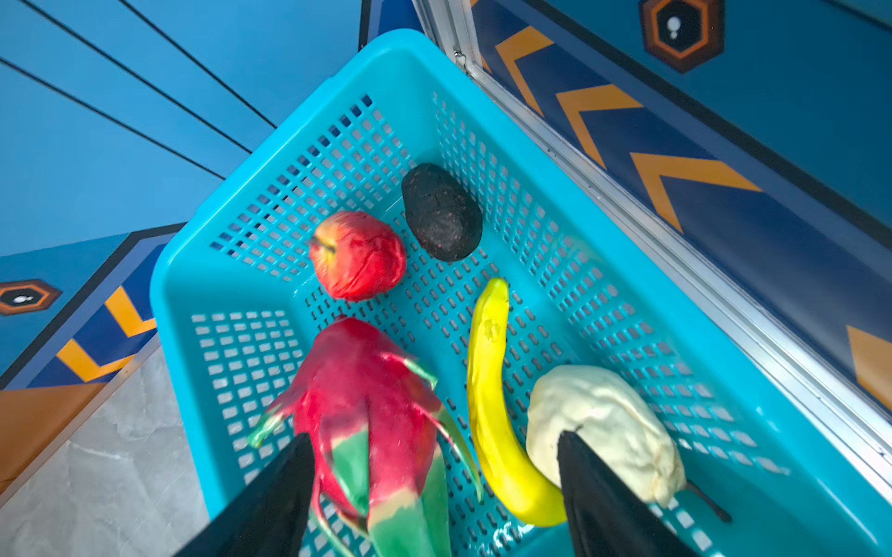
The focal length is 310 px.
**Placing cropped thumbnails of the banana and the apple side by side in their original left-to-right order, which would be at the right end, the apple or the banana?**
the banana

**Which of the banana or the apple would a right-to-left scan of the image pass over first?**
the banana

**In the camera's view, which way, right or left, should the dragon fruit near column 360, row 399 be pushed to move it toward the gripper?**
right

